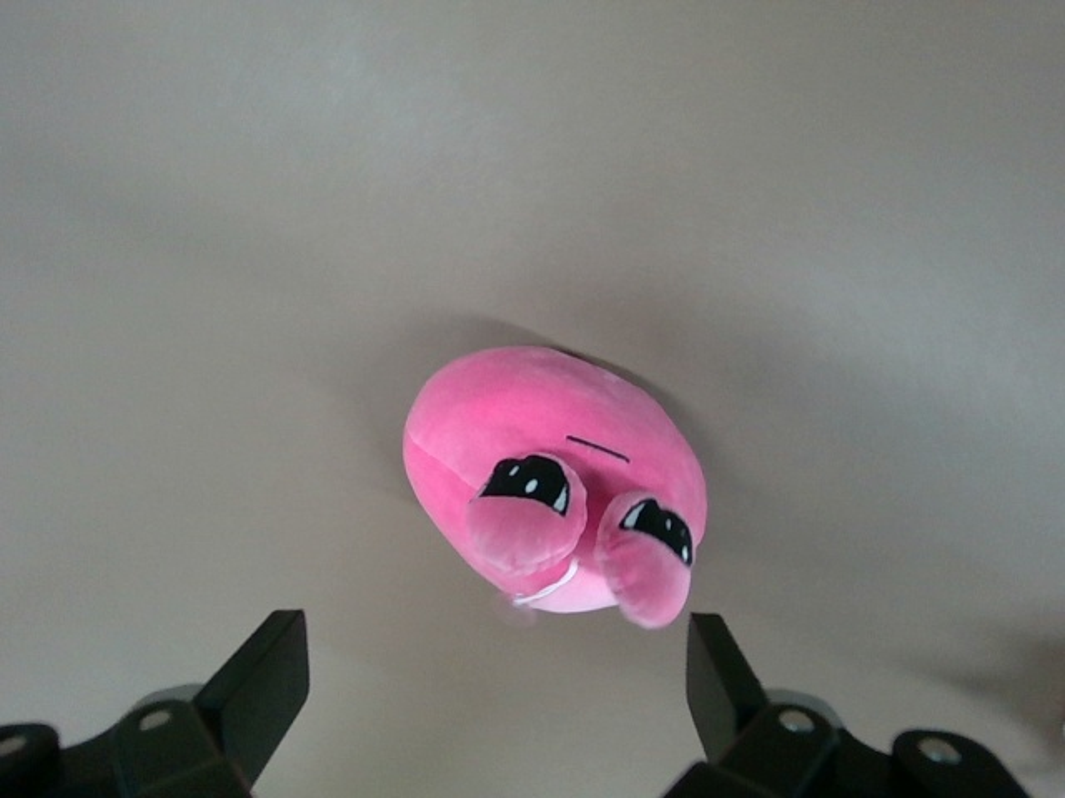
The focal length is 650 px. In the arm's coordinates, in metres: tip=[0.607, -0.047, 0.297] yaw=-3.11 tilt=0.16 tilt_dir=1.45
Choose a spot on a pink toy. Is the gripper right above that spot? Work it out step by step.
Pink toy: pixel (549, 469)
Where the gripper would land: (522, 464)
Gap right in the picture ≈ 0.013 m
Gap up in the picture ≈ -0.002 m
Picture right, in the arm's axes = (cos(yaw), sin(yaw)) = (cos(-3.11), sin(-3.11)) = (-1.000, -0.032)
Picture up, in the arm's axes = (-sin(yaw), cos(yaw)) = (0.032, -1.000)
Move = gap right × picture right + gap up × picture up = 0.013 × (-1.000, -0.032) + (-0.002) × (0.032, -1.000) = (-0.013, 0.002) m
Target = tip + move = (0.607, -0.047) + (-0.013, 0.002) = (0.594, -0.045) m
Distance to move = √((-0.013)² + 0.002²) = 0.013 m
Lined up (within 0.02 m)? 0.013 < 0.02, so yes
